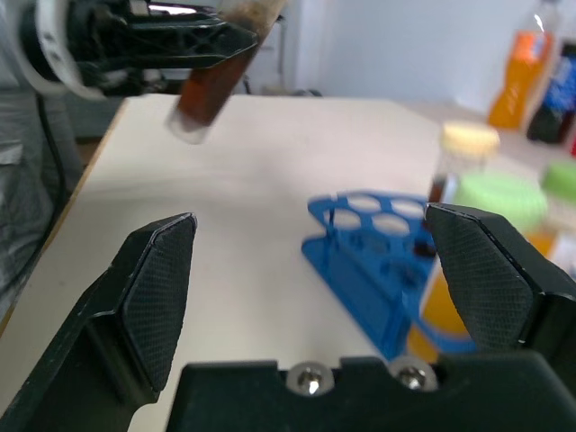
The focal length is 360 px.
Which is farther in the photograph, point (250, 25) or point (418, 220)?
point (418, 220)

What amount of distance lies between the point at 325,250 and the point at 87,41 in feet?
0.65

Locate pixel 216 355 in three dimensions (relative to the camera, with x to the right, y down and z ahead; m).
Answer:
(-0.038, 0.079, 0.202)

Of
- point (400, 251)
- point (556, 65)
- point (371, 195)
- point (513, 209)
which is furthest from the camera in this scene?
point (556, 65)

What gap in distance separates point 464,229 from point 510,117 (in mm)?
754

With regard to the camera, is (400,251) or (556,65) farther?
(556,65)

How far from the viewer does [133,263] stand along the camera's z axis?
0.227ft

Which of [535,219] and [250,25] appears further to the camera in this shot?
[250,25]

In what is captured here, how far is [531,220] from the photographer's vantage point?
0.477ft

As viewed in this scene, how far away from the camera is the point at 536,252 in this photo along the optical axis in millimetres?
69

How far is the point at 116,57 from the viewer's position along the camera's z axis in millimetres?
197

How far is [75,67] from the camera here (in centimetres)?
20.3

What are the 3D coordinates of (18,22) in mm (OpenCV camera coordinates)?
(-149, -110, 200)

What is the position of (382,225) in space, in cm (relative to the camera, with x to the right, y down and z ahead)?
(8.0, 0.7, 28.7)

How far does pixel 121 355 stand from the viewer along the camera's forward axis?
2.51 inches

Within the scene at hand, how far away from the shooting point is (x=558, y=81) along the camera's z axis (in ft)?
1.93

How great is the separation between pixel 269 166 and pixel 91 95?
0.25 m

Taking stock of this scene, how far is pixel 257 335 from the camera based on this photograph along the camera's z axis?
0.22 metres

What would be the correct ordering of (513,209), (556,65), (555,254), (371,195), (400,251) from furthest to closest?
(556,65), (371,195), (400,251), (555,254), (513,209)

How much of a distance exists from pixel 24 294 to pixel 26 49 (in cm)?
15.4

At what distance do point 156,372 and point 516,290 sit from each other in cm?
7.1

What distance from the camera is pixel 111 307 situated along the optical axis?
0.198 feet

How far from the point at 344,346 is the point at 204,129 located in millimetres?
169
